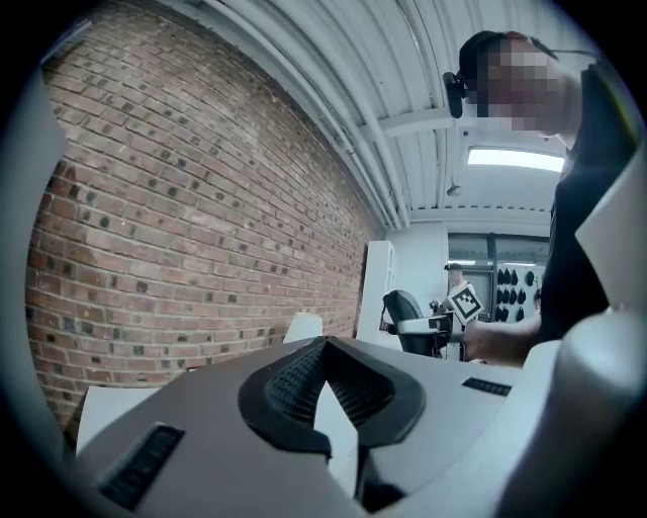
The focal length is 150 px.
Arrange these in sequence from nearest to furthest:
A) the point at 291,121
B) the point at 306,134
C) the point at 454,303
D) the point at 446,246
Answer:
the point at 454,303, the point at 291,121, the point at 306,134, the point at 446,246

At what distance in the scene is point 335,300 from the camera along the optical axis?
1.361 meters

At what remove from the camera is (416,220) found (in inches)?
105.51

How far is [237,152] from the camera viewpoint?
1.944ft

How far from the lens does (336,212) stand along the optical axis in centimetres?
134.7

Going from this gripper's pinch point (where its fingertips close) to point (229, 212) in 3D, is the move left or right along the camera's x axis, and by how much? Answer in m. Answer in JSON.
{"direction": "left", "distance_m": 0.424}

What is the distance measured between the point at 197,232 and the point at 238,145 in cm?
47.0

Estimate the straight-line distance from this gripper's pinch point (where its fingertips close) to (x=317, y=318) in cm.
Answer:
74.4

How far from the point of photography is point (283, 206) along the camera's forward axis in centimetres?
85.9

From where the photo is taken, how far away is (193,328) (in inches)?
18.58

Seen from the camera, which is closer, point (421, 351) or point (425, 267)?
point (421, 351)

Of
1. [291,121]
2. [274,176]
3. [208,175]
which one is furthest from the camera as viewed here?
[291,121]

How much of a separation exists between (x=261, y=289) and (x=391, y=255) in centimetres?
163.4

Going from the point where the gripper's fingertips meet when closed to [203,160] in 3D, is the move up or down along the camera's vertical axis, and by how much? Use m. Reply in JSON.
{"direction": "up", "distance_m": 0.465}

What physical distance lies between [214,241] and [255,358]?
64.9 centimetres

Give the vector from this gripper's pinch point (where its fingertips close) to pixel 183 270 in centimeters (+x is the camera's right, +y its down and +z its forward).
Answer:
(-53.6, -0.6, 34.6)

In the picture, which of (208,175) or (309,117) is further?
(309,117)

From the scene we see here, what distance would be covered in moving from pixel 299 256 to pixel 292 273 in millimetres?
124

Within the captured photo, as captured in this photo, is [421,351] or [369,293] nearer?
[421,351]

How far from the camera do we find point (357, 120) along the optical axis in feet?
4.209

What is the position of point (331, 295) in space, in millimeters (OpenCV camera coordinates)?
(69, 331, 1306)

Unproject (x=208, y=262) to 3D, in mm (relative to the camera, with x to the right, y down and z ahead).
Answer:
(-468, 18, 538)

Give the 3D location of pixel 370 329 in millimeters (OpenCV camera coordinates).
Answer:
(533, 803, 1583)

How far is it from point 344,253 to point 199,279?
1.206 metres

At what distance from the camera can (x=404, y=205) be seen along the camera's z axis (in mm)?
2005

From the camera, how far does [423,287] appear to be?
7.627 ft

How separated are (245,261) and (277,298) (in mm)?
292
